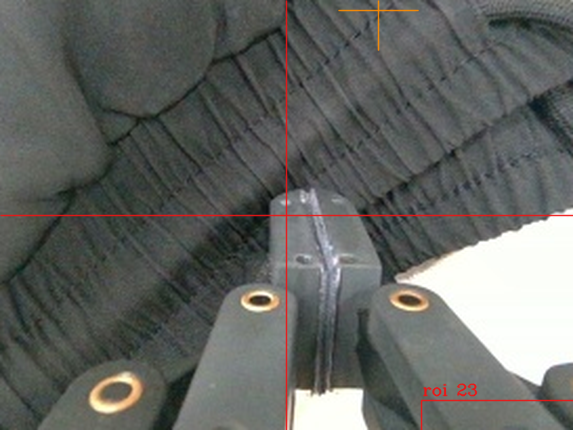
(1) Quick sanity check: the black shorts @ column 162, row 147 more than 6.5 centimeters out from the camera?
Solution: Yep
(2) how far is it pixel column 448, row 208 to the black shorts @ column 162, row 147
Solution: 6.5 centimeters
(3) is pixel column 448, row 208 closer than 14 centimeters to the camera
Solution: Yep
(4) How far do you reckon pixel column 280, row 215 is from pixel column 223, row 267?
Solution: 2.2 centimeters
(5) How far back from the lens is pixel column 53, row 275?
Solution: 10.7 centimeters
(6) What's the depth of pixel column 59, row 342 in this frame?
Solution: 10.3 centimeters
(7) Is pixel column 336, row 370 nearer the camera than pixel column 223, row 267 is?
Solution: Yep
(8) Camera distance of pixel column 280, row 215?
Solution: 9.2 centimeters
